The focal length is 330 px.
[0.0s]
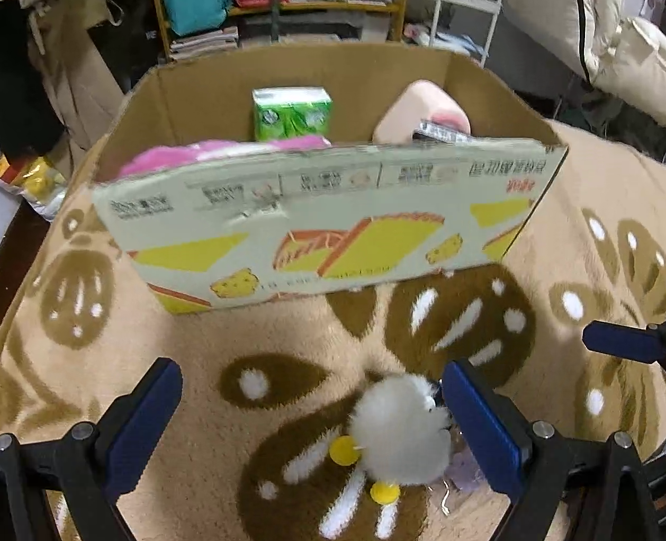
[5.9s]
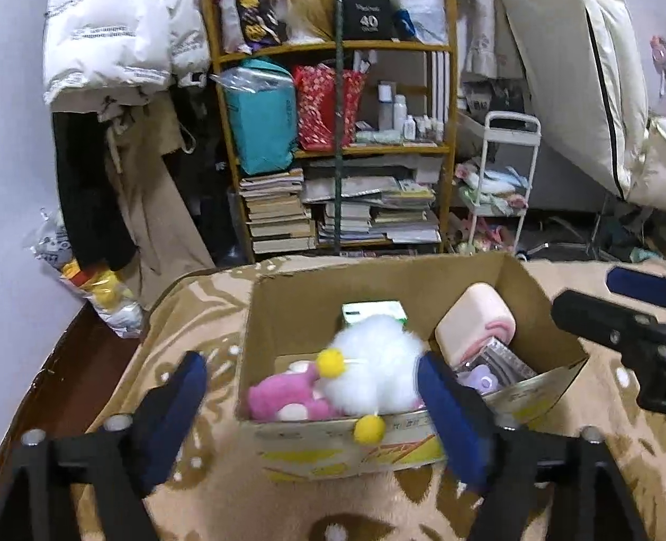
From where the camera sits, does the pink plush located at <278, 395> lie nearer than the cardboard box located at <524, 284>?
yes
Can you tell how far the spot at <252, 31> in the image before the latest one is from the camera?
72.7 cm
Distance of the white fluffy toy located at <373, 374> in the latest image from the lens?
15.9 cm
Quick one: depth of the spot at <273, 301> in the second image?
28.5 cm
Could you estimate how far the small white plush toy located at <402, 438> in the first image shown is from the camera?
13.0 cm
